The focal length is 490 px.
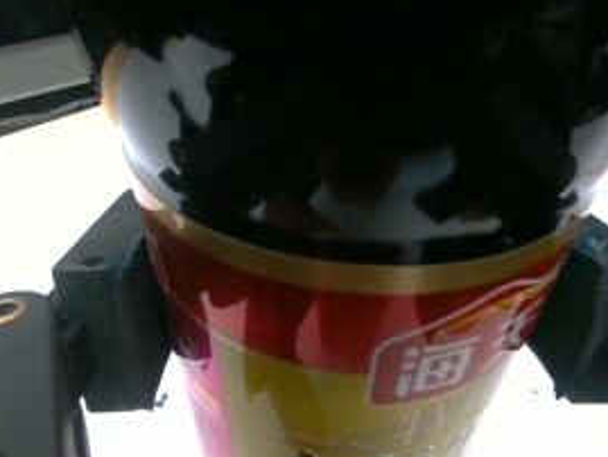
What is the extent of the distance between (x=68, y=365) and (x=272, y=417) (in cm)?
3.2

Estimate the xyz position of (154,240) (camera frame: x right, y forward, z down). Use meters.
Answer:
(-0.022, 0.074, 0.002)

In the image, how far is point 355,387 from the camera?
71 mm

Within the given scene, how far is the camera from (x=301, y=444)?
0.08m

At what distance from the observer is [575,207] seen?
6.1 centimetres

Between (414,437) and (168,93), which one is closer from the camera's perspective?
(168,93)

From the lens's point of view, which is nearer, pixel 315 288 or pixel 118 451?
pixel 315 288

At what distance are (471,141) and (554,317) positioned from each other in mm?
58

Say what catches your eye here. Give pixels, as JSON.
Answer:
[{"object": "dark glass bottle", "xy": [342, 256]}]

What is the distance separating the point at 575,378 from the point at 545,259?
3.5cm

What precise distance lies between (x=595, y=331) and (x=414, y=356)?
1.47 inches

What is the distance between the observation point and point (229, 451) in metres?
0.09

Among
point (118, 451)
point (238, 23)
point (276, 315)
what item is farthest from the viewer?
point (118, 451)

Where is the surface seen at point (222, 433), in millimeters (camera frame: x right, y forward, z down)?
(-15, 90, 38)

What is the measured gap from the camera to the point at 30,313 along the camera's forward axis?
2.94 inches

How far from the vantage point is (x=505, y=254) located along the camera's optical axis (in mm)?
61

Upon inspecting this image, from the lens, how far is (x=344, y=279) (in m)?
0.06

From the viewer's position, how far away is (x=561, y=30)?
44 millimetres
